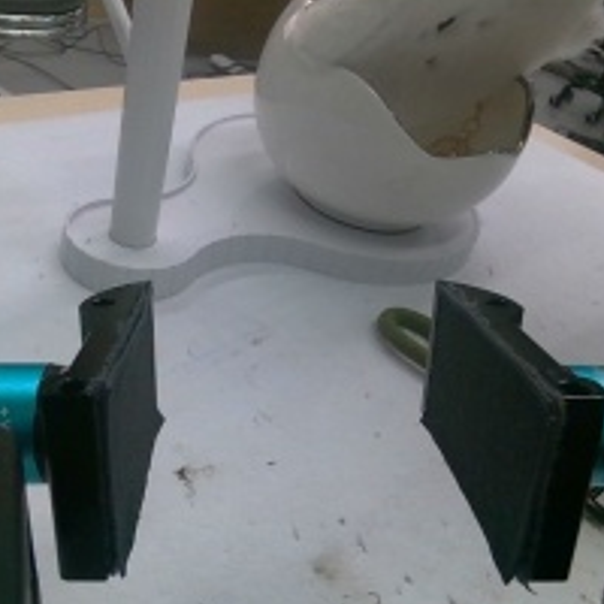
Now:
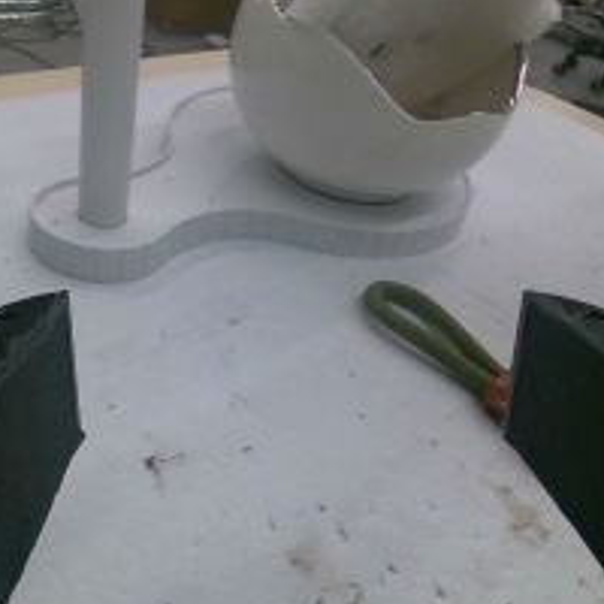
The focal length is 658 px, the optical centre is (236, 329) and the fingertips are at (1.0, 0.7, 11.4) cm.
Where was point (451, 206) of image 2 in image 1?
[459, 237]
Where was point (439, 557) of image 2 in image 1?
[451, 570]
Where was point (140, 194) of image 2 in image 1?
[168, 216]
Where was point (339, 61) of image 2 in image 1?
[359, 95]
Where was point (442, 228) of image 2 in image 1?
[451, 257]
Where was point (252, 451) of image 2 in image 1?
[276, 465]
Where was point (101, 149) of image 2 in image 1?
[136, 170]
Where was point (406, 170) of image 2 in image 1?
[418, 201]
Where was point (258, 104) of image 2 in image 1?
[280, 132]
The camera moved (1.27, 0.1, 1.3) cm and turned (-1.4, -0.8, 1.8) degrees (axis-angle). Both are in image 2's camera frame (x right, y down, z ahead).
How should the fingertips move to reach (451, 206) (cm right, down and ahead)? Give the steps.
Match in image 1: (459, 237)
Lens distortion: small
With the camera's turn undone = (459, 237) rotated by (1.4, 0.8, -1.8) degrees = (467, 213)
Shift in x = 467 - 451 = 16 px
Pixels from centre = 467 - 236 = 231 px
Depth = (focal length · move right - pixels from centre · move ahead) / shift = (658 · 1.27 - 231 · 1.3) / 16 = (835.66 - 300.3) / 16 = 535.36 / 16 = 33.5 cm
Right of the camera = (x - centre x) · depth / focal length = (451 - 236) · 33.5 / 658 = 10.9 cm
Down from the camera = (y - centre y) · depth / focal length = (206 - 329) · 33.5 / 658 = -6.3 cm
From the fingertips = (right, down, depth) - fingertips = (10.9, -6.3, 33.5) - (1.0, 0.7, 11.4) = (9.9, -7.0, 22.1) cm
Between the fingers? no
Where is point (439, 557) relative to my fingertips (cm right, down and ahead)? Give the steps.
Match in image 1: (451, 570)
Lens distortion: small
With the camera's turn undone = (451, 570) rotated by (1.4, 0.8, -1.8) degrees = (467, 546)
Shift in x = 467 - 439 = 28 px
Pixels from centre = 467 - 236 = 231 px
Depth = (focal length · move right - pixels from centre · move ahead) / shift = (658 · 1.27 - 231 · 1.3) / 28 = (835.66 - 300.3) / 28 = 535.36 / 28 = 19.1 cm
Right of the camera = (x - centre x) · depth / focal length = (439 - 236) · 19.1 / 658 = 5.9 cm
Down from the camera = (y - centre y) · depth / focal length = (557 - 329) · 19.1 / 658 = 6.6 cm
From the fingertips = (right, down, depth) - fingertips = (5.9, 6.6, 19.1) - (1.0, 0.7, 11.4) = (4.9, 5.9, 7.7) cm
Between the fingers? no
